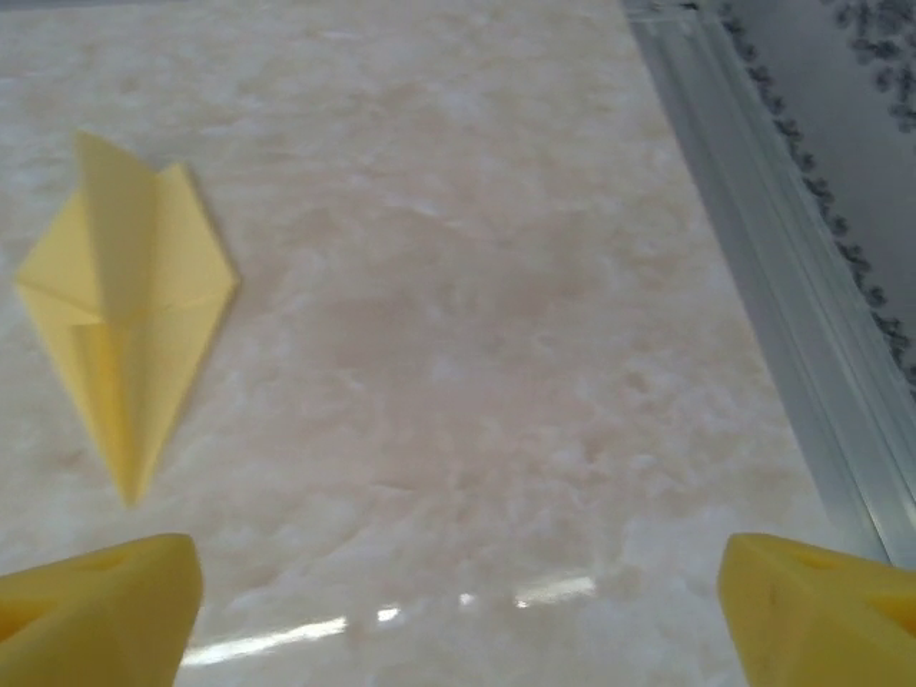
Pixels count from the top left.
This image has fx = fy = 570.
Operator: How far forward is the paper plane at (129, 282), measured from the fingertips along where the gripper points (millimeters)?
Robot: 232 mm
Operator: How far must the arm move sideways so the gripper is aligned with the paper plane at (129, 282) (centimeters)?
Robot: left: 19 cm
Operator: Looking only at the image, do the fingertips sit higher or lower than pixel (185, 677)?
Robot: higher
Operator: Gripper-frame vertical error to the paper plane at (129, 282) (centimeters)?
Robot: down: 3 cm
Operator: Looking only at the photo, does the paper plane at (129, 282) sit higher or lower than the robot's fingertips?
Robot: higher
